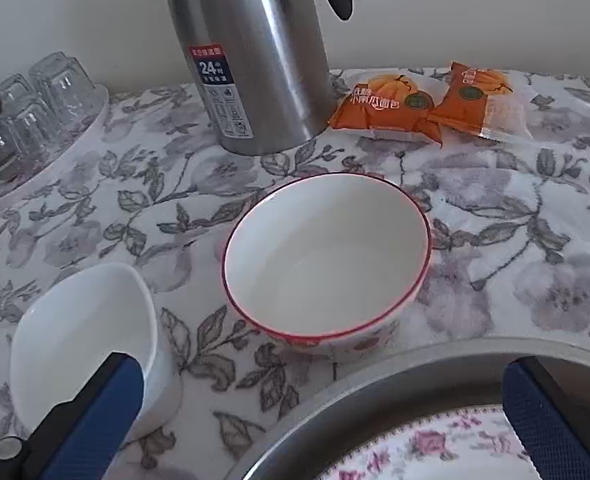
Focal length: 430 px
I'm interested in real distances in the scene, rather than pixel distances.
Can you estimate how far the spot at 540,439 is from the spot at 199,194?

~34.4 cm

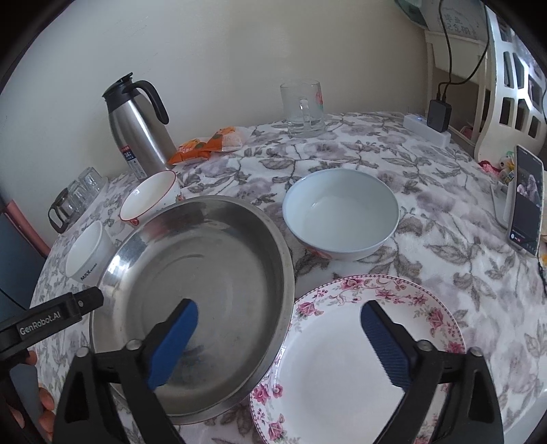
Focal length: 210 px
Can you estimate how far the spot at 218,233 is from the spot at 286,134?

~30.5 cm

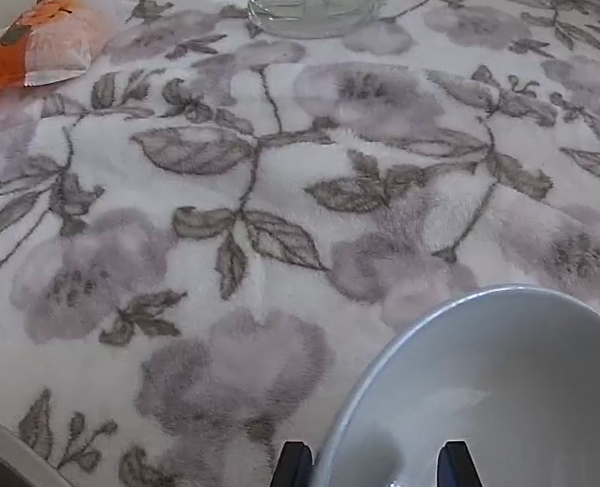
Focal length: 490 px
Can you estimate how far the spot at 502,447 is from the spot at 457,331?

~4.5 cm

